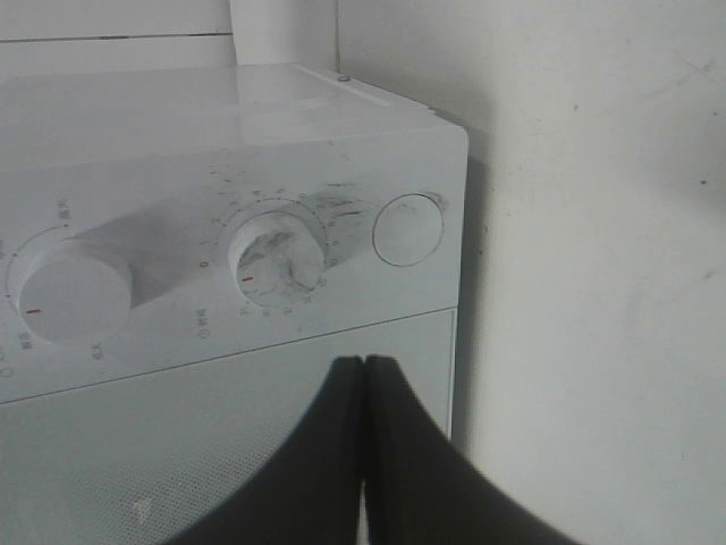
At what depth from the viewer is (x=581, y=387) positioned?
0.233 m

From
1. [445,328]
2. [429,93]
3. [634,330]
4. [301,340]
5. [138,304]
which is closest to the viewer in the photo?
[634,330]

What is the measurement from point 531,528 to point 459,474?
1.4cm

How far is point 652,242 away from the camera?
188 millimetres

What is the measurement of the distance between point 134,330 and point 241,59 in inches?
30.86

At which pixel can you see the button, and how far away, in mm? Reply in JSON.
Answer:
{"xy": [408, 229], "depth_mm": 260}

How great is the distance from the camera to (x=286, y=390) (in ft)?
0.888

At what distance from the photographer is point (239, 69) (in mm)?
453

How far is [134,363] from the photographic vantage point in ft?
0.781

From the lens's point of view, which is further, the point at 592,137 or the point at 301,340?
the point at 301,340

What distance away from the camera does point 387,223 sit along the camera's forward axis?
0.255 m

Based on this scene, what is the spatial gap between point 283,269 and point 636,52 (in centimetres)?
14.5

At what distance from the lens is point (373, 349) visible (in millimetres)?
280

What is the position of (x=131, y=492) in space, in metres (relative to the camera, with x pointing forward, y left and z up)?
(0.262, 0.106, -0.110)

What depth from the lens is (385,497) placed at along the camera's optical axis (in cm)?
8.0

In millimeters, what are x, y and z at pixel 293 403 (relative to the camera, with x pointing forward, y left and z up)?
(276, 34, -74)

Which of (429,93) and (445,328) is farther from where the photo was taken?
(429,93)

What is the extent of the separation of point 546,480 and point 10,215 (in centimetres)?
25.0
